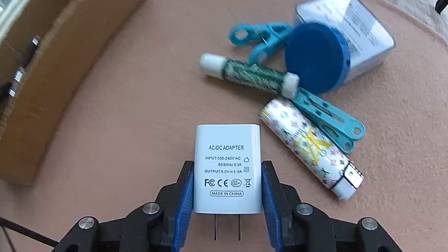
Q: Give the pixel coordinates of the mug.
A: Not in view
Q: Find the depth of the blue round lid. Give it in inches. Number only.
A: 5.2
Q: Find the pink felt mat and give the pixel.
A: (141, 120)
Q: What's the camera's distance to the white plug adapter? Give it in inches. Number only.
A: 4.0
